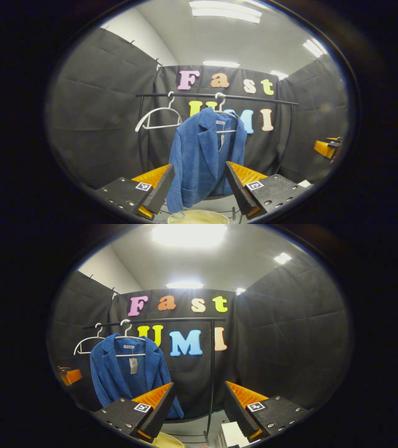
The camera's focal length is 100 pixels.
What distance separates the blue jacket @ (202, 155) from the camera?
35 centimeters
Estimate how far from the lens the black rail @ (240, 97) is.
43 centimeters
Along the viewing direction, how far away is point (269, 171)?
89 centimeters
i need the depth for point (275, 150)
93 centimeters
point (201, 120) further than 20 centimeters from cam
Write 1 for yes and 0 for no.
1
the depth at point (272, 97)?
109 centimeters
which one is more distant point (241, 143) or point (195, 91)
Point (195, 91)
